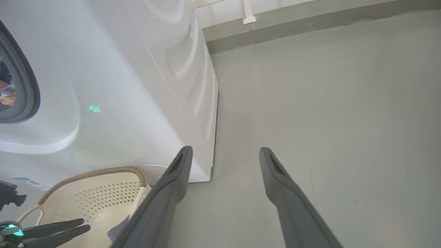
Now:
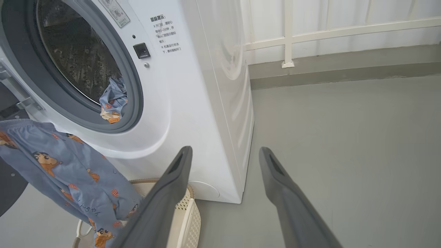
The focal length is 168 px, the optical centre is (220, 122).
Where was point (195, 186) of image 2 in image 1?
[146, 170]
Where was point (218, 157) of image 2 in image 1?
[160, 129]
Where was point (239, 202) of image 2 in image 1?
[207, 179]
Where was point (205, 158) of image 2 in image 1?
[145, 135]
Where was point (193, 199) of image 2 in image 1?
[143, 187]
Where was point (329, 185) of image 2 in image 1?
[305, 141]
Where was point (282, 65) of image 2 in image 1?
[243, 21]
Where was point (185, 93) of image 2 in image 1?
[67, 32]
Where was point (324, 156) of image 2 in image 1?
[297, 111]
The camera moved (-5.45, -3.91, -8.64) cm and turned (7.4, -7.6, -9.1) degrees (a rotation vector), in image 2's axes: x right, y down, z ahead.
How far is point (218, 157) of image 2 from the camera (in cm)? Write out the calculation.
Same point in image 1: (160, 129)
Lens distortion: small
Corrected for the turn = (160, 129) rotated by (-7.4, 7.6, 9.1) degrees = (182, 143)
Disparity in x = 182 - 218 = -36 px
Pixels from centre = 182 - 220 = -38 px
Depth = (focal length · move right - pixels from centre · move ahead) / disparity = (168 · (-5.45) - (-38) · (-8.64)) / (-36) = (-915.6 - 328.32) / (-36) = -1243.92 / (-36) = 34.6 cm
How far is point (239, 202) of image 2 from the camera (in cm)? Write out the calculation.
Same point in image 1: (207, 179)
Lens distortion: small
Corrected for the turn = (207, 179) rotated by (-7.4, 7.6, 9.1) degrees = (218, 203)
Disparity in x = 218 - 239 = -21 px
Pixels from centre = 218 - 220 = -2 px
Depth = (focal length · move right - pixels from centre · move ahead) / disparity = (168 · (-5.45) - (-2) · (-8.64)) / (-21) = (-915.6 - 17.28) / (-21) = -932.88 / (-21) = 44.4 cm
